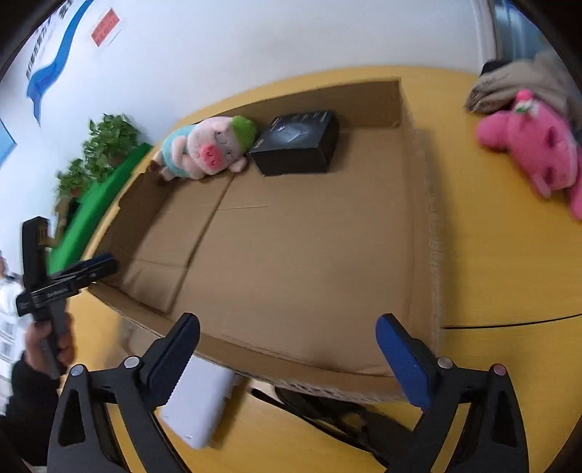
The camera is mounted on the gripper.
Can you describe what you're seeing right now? I see an open cardboard box on a yellowish table with a soft toy and a black box-shaped object in it, my gripper's dark fingers in front, and other items around it.
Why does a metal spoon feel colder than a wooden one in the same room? Metal conducts heat away from your hand faster than wood does.
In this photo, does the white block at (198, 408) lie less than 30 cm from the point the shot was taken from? yes
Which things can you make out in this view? I can make out a cardboard box, plush toys, a black box-shaped object, a white block-like object, green plants, a dark gripper and a yellowish table.
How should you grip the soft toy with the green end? Gently, around its soft middle.
